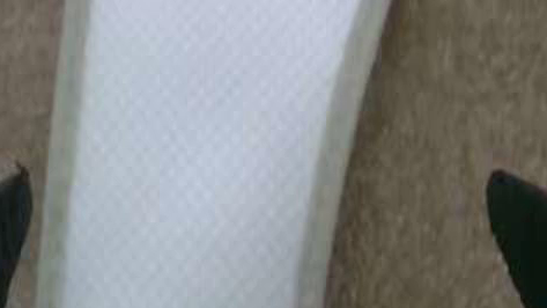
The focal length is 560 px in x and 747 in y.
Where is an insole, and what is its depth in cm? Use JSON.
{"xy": [215, 160], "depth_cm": 16.4}
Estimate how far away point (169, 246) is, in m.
0.162
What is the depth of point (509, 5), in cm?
17.7
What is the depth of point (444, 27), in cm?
18.4
